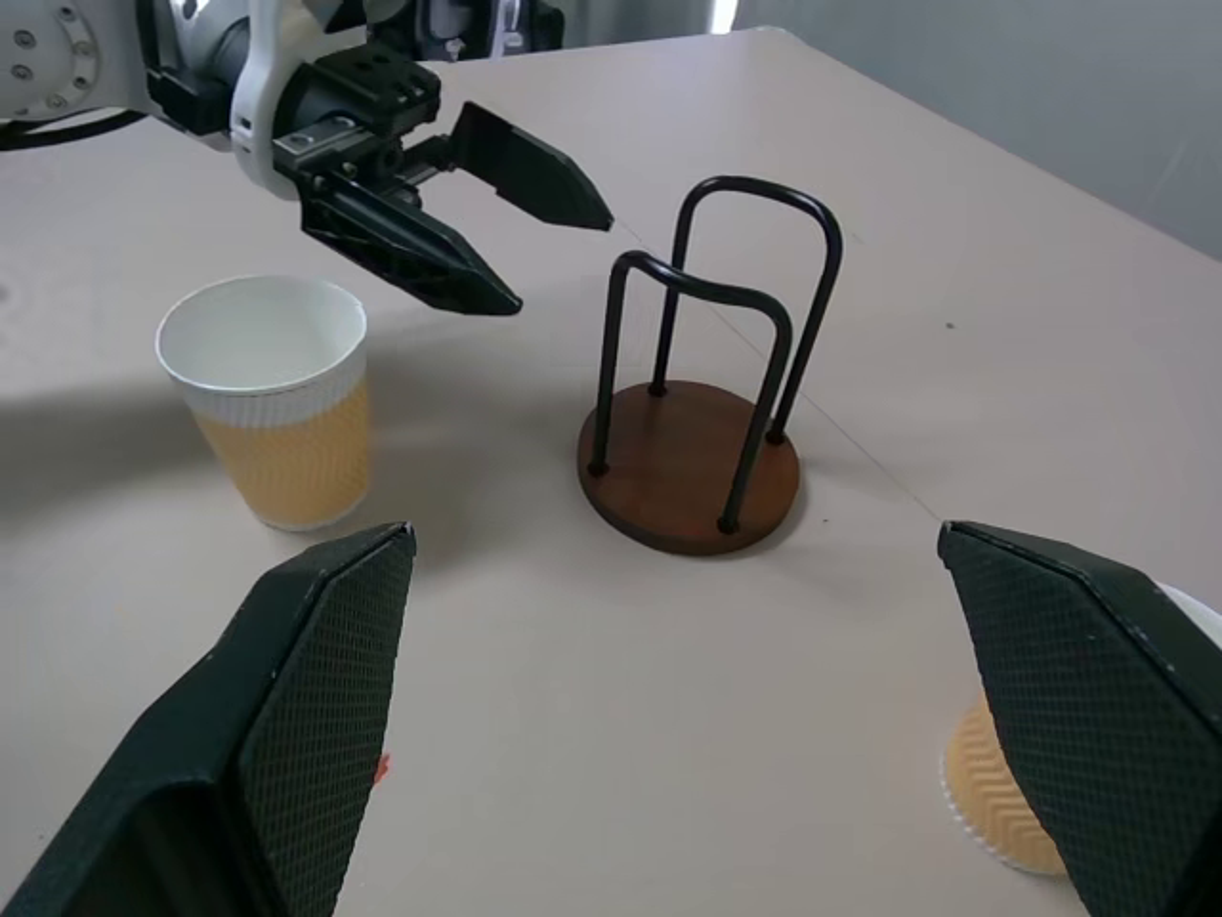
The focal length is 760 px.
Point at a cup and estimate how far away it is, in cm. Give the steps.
Pixel: (260, 352)
Opposite edges: (262, 277), (262, 520)
Apparent size = 520 - 277 = 243 px
True size ≈ 9.7 cm
Depth = focal length * true size / apparent size = 760 * 9.7 / 243 = 30.3 cm
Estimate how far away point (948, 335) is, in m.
0.44
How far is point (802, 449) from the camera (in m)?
0.36
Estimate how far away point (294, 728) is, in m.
0.07
